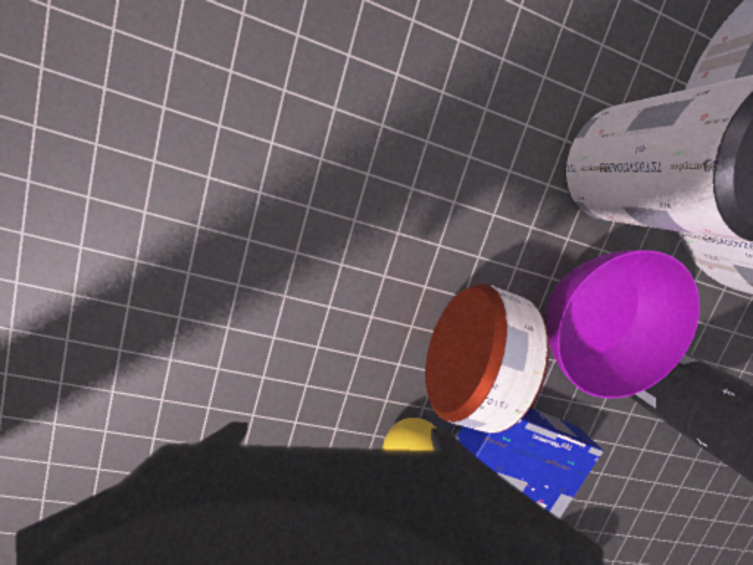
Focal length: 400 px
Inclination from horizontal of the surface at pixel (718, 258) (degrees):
89
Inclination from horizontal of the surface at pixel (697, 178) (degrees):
90
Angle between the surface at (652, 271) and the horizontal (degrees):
66
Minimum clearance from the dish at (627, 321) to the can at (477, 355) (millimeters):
26
